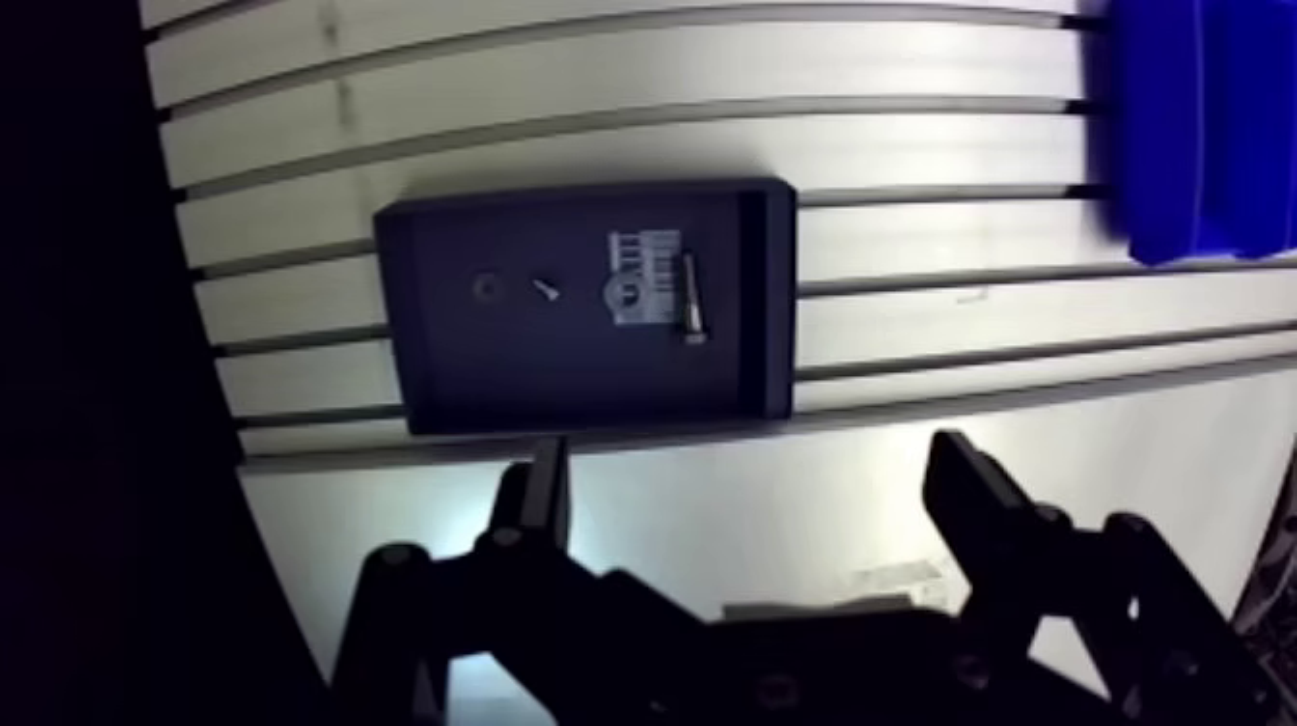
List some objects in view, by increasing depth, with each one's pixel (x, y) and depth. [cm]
- metal bolt: [695, 333], 38.1 cm
- dark tray: [502, 319], 39.5 cm

